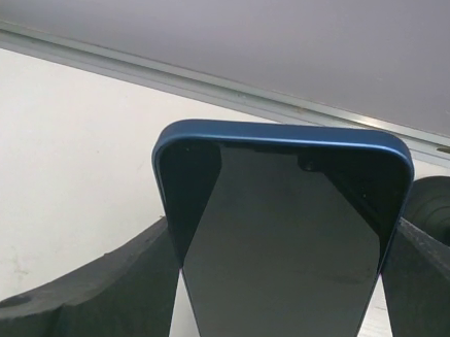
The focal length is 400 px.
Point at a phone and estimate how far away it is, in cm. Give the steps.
Position in the image: (281, 211)
Endpoints: (172, 238), (387, 250)
Span in pixels = sqrt((387 - 172)^2 + (250 - 238)^2) = 215 px
Actual span ≈ 6.7 cm
Distance = focal length * actual span / span in pixels = 400 * 6.7 / 215 = 12.5 cm
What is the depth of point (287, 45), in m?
0.362
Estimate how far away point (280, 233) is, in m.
0.122
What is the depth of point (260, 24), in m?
0.345
